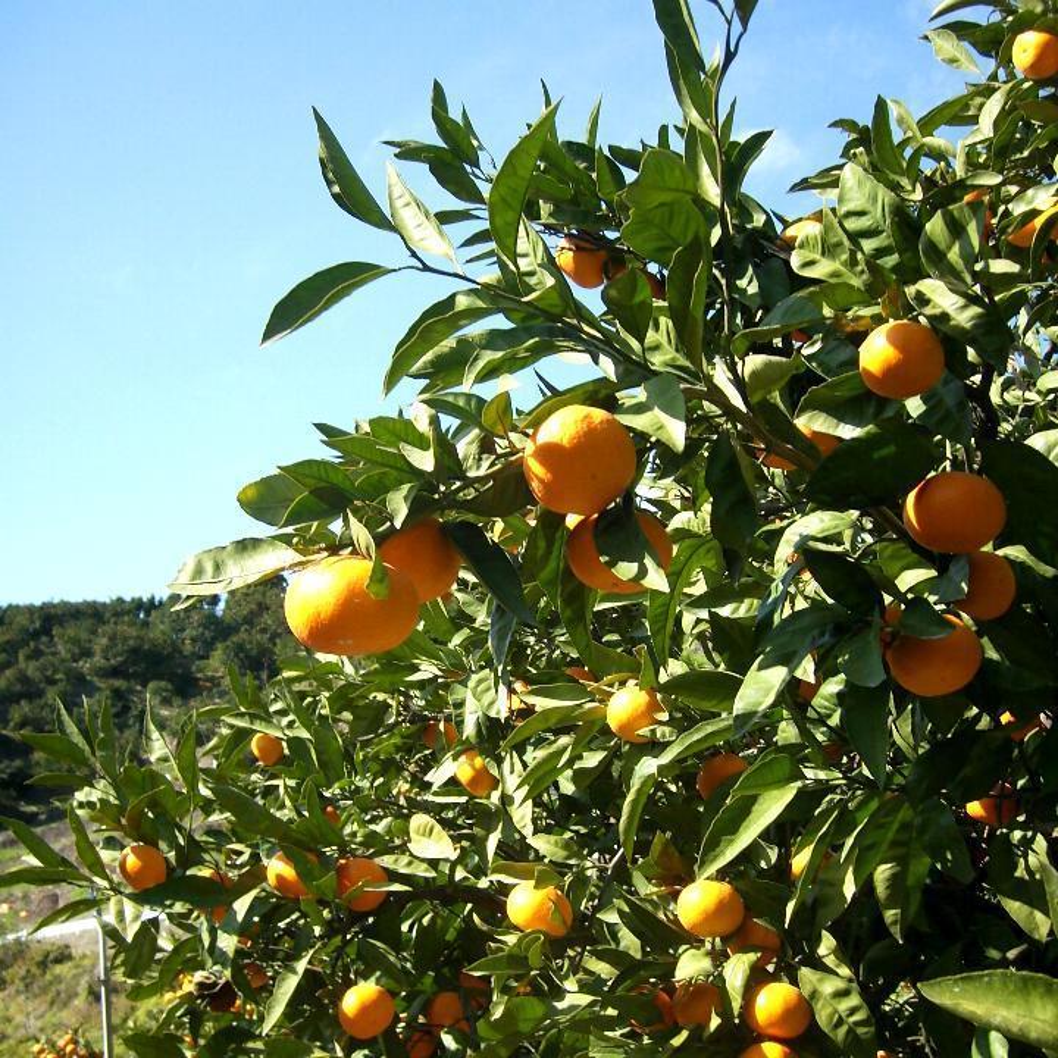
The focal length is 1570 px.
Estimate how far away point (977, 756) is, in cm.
96.1
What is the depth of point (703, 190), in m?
0.910
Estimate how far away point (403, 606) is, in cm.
80.8
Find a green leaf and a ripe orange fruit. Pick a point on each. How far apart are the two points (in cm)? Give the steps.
Green leaf: at (516, 185), depth ≈ 81.4 cm
Ripe orange fruit: at (348, 607), depth ≈ 79.8 cm
Difference in the image plane ≈ 23.4 cm
Depth difference = 81.4 - 79.8 = 1.6 cm
Straight-line distance = √(difference in the image plane² + depth difference²) = √(23.4² + 1.6²) = 23.5 cm
